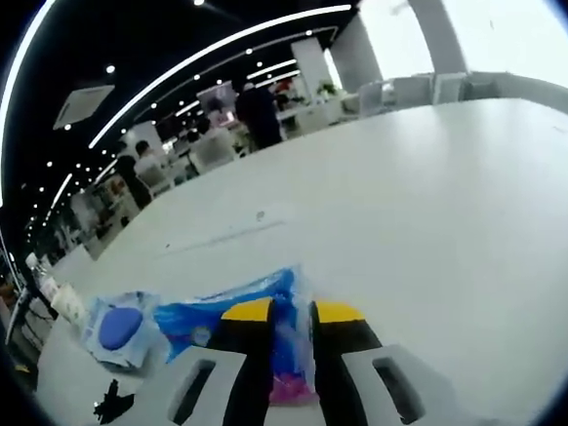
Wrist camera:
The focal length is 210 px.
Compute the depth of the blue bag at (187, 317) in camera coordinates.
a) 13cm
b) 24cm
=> a
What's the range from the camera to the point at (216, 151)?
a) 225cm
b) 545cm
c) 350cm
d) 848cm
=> a
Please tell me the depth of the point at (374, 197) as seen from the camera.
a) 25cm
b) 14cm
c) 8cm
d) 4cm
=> a
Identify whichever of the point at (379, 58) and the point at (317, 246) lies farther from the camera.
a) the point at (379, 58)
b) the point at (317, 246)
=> a
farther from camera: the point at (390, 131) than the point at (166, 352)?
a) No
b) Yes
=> b
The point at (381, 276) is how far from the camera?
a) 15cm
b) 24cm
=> a
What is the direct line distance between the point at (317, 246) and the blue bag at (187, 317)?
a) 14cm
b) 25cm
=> a
